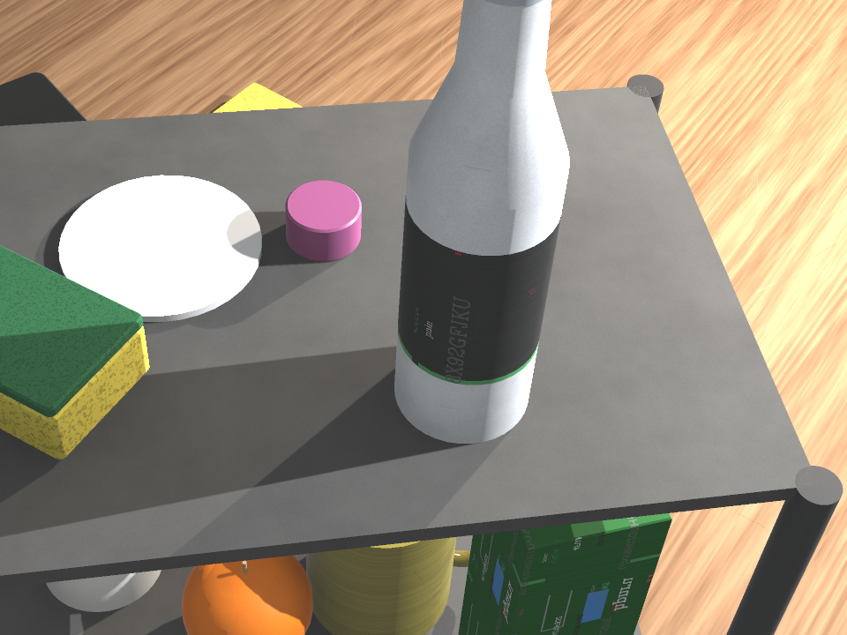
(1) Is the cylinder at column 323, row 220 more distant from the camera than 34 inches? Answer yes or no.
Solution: no
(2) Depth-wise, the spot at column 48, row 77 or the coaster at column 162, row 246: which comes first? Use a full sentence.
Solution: Of the coaster at column 162, row 246 and the spot at column 48, row 77, the one nearer the lens is the coaster at column 162, row 246.
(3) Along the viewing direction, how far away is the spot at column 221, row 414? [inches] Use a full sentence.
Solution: In camera coordinates, the spot at column 221, row 414 has a depth of 23.3 inches.
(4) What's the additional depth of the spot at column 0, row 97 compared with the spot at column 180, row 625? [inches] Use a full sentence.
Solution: Relative to the spot at column 180, row 625, the spot at column 0, row 97 is further back by 13.1 inches.
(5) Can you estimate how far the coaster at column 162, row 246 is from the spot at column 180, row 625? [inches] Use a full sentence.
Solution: The spot at column 180, row 625 and the coaster at column 162, row 246 are 11.8 inches apart.
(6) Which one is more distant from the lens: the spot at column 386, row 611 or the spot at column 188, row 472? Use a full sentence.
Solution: Of the spot at column 386, row 611 and the spot at column 188, row 472, the one farther from the camera is the spot at column 386, row 611.
